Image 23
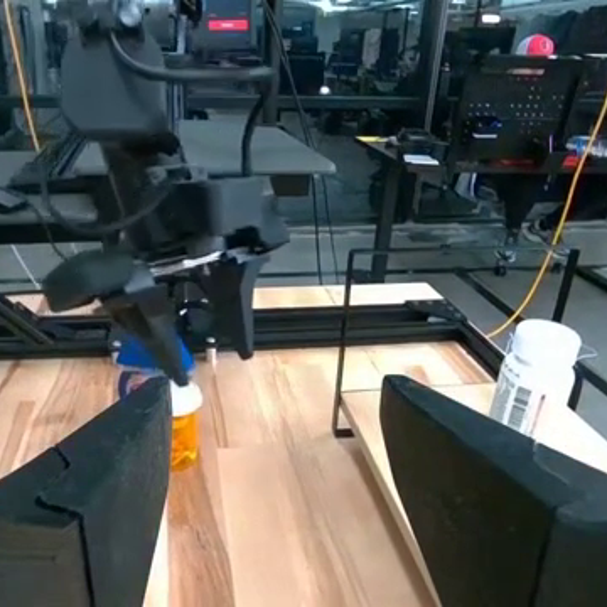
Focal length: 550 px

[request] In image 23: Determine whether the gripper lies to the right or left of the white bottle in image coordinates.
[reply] left
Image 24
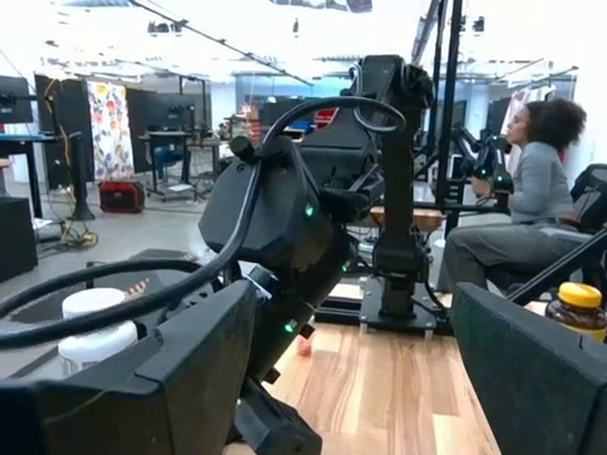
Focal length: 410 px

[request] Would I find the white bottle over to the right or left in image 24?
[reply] left
